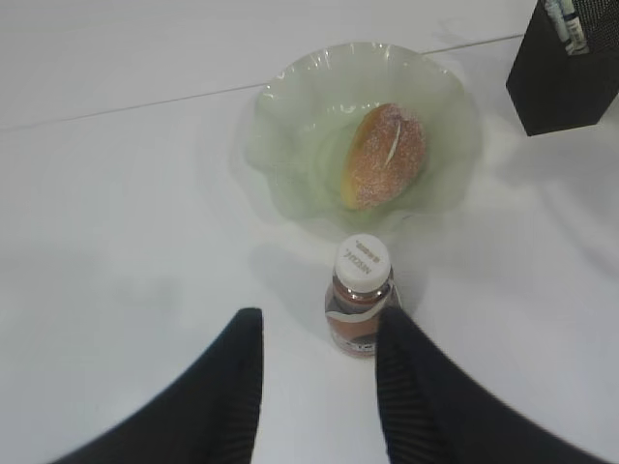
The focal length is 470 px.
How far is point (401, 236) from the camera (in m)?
0.45
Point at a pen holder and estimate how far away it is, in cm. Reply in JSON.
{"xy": [559, 91], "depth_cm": 42.6}
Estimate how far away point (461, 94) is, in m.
0.45
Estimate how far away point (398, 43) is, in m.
0.56
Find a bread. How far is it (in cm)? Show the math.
Location: (385, 157)
Opposite edges: (367, 208), (403, 109)
Apparent size = √((403 − 367)² + (208 − 109)²) = 105 px
True size ≈ 9.8 cm
Depth = focal length × true size / apparent size = 470 × 9.8 / 105 = 43.9 cm
